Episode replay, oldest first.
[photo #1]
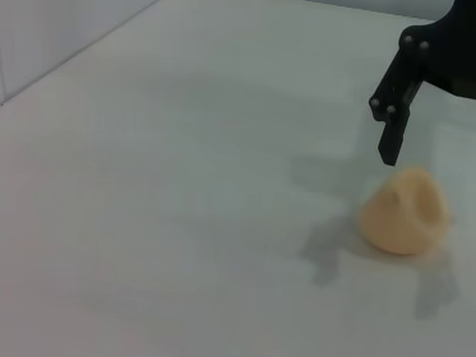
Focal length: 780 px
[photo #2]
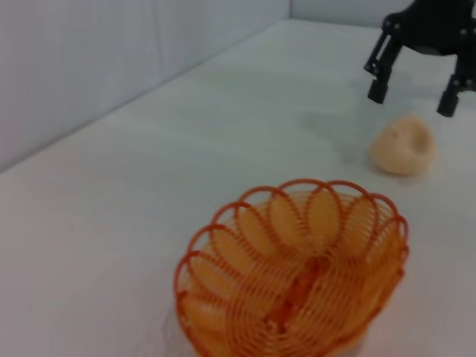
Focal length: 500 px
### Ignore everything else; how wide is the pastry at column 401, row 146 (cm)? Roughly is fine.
6

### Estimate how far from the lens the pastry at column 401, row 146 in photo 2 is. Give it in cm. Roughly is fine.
47

